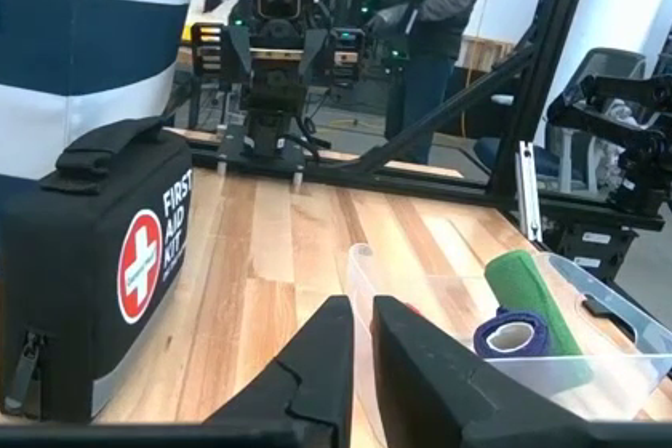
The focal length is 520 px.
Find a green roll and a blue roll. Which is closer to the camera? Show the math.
Green roll: pixel (520, 293), depth ≈ 39.3 cm
Blue roll: pixel (511, 336), depth ≈ 30.1 cm
Depths: 30.1 < 39.3
Answer: blue roll
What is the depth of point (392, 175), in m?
0.82
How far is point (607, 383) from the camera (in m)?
0.31
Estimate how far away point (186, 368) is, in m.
0.36
